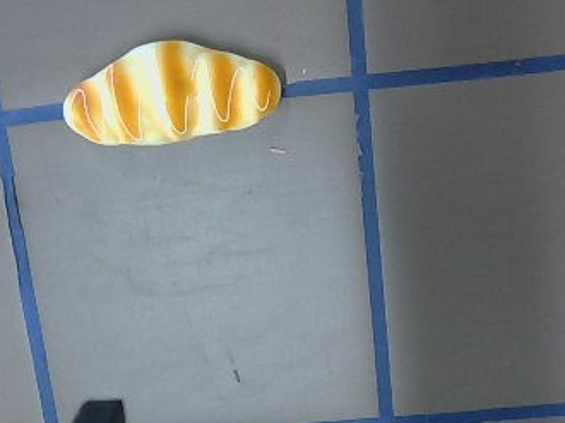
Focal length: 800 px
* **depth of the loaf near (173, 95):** 0.499 m
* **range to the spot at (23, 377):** 0.574 m
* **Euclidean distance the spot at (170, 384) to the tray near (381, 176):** No tray visible
